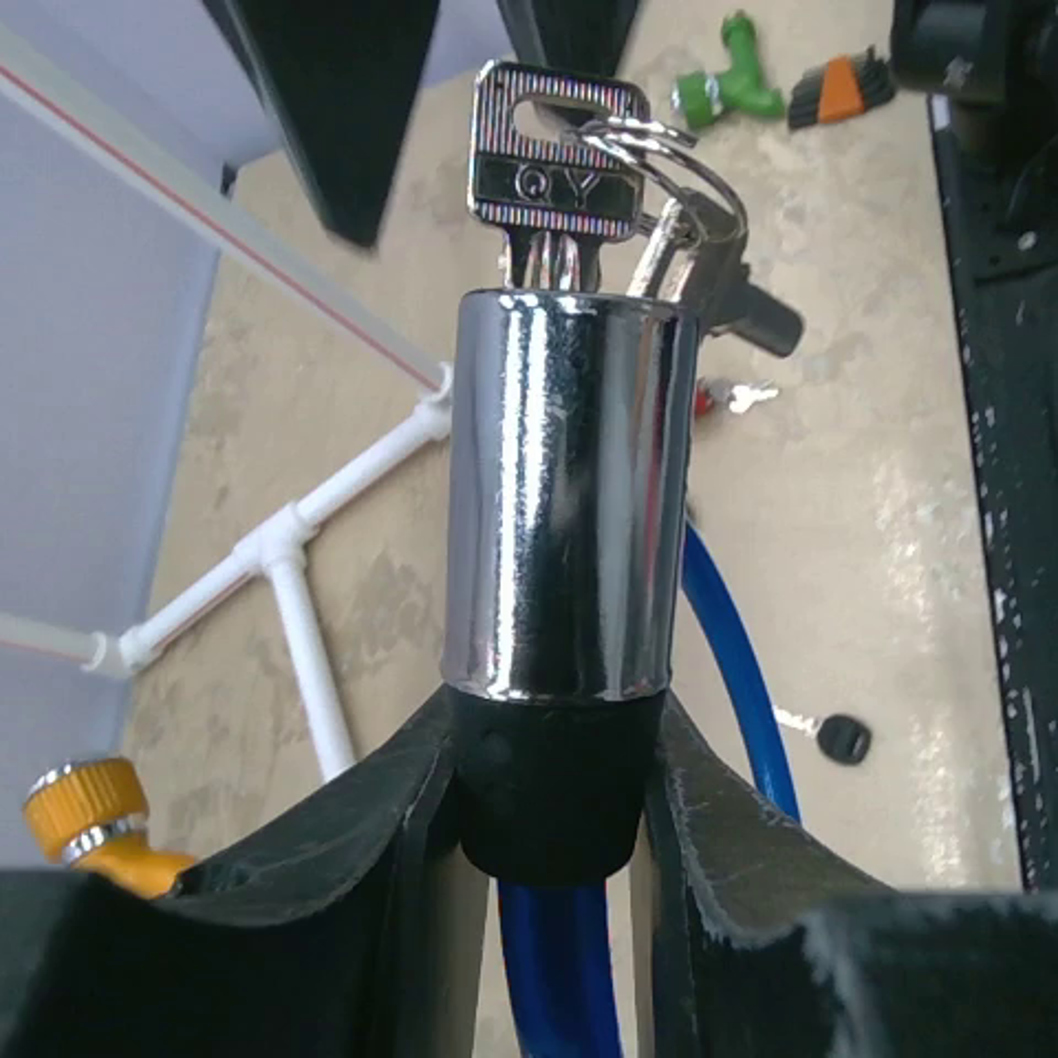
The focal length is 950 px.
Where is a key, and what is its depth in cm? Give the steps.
Pixel: (556, 192)
Endpoints: (471, 170), (642, 185)
Span in the image = √((642 - 471)² + (185 - 170)²) = 172 px
Real span ≈ 1.7 cm
Depth = focal length × real span / span in the image = 950 × 1.7 / 172 = 9.4 cm
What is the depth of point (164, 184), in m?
0.475
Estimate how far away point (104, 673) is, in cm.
78.4
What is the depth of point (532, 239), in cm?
9.3
